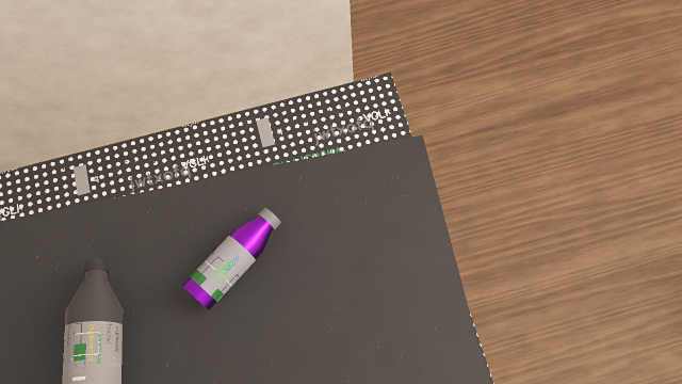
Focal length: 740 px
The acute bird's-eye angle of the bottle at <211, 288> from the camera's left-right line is 49 deg.
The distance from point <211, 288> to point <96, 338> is 149 mm.
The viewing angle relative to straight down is 20 deg.
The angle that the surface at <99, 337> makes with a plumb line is 58 deg.
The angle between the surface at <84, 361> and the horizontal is 4 deg.
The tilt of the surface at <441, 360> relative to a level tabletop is 0 deg.
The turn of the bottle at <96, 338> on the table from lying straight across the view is 85 deg.
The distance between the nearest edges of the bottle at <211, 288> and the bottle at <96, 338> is 80 mm.
